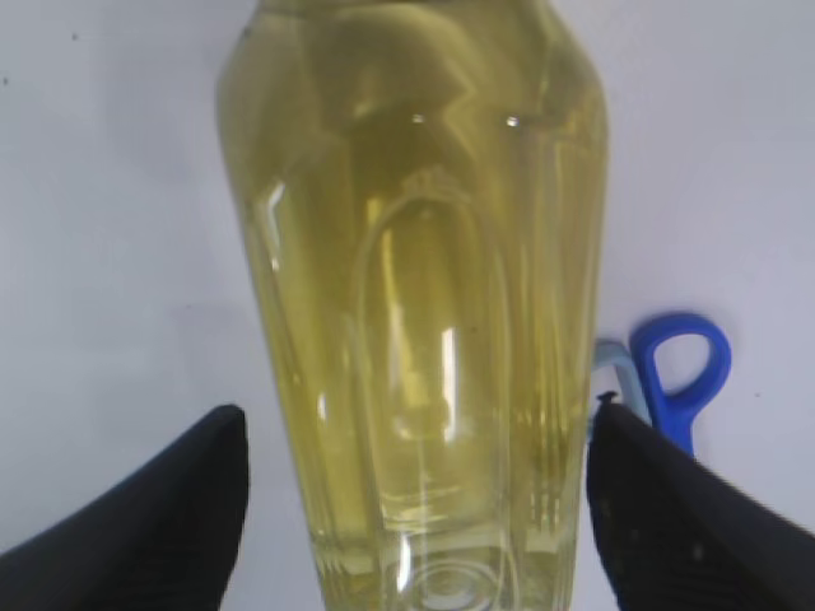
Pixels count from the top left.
<question>Exercise: find the lateral displacement from the fingertips to the scissors. A rough figure will do.</question>
<answer>Right: 3 inches.</answer>
<question>The bottle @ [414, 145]: nearer than 3 inches to the end effector's fingertips? Reply YES or NO.</question>
<answer>YES.</answer>
